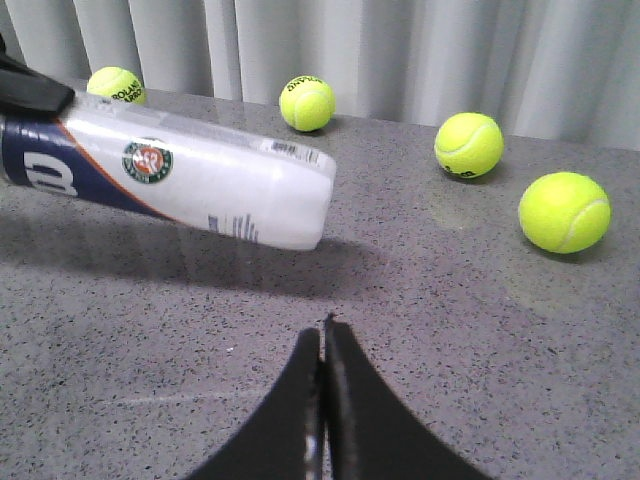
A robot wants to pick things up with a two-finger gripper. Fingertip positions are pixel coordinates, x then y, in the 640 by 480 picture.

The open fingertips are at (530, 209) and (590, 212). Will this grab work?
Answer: No

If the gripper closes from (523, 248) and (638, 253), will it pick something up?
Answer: No

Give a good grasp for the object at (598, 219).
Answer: [[513, 210], [616, 222]]

